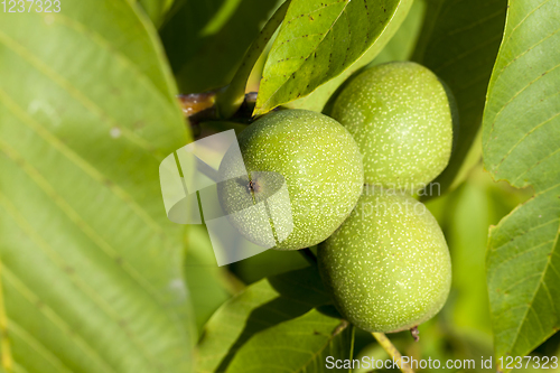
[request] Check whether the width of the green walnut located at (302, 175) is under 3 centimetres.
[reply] Nope.
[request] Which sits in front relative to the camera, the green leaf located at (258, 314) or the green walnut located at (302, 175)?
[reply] green walnut
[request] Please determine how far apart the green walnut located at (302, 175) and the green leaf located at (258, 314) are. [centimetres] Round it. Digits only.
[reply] 9
